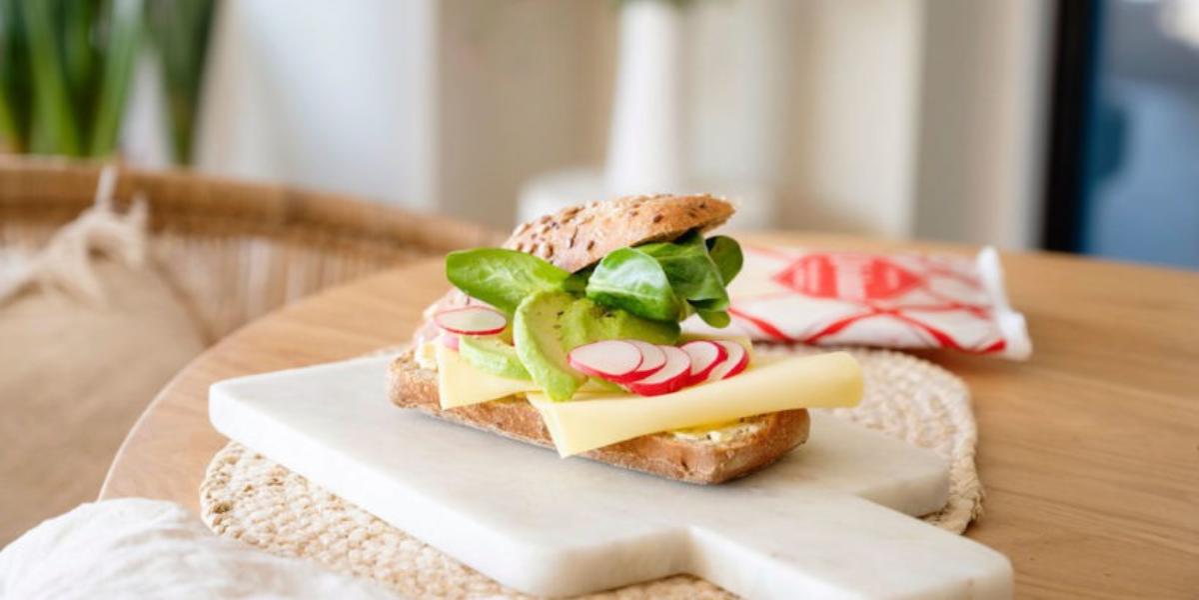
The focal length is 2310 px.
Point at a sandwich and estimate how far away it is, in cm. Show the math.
Location: (615, 346)
Edge pixels: (425, 313), (859, 389)
Size in the image = √((859 − 425)² + (389 − 313)²) = 441 px
Real size ≈ 12.7 cm
Depth = focal length × real size ÷ size in the image = 2310 × 12.7 ÷ 441 = 66.5 cm
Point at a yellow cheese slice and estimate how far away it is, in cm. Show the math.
Location: (702, 402)
Edge pixels: (547, 426), (861, 376)
Size in the image = √((861 − 547)² + (426 − 376)²) = 318 px
Real size ≈ 8.9 cm
Depth = focal length × real size ÷ size in the image = 2310 × 8.9 ÷ 318 = 64.7 cm
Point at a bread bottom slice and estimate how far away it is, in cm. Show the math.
Location: (628, 451)
Edge pixels: (388, 390), (804, 440)
Size in the image = √((804 − 388)² + (440 − 390)²) = 419 px
Real size ≈ 11.8 cm
Depth = focal length × real size ÷ size in the image = 2310 × 11.8 ÷ 419 = 65.1 cm
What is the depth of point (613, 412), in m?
0.64
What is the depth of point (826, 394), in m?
0.66
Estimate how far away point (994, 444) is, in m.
0.73
